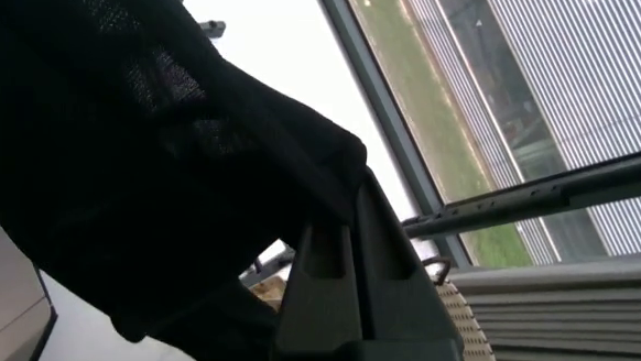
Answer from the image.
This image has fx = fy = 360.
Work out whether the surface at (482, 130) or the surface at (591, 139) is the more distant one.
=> the surface at (482, 130)
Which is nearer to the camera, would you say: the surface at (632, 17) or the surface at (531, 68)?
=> the surface at (632, 17)
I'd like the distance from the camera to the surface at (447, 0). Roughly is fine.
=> ~119 cm
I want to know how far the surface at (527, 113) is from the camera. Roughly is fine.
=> ~115 cm
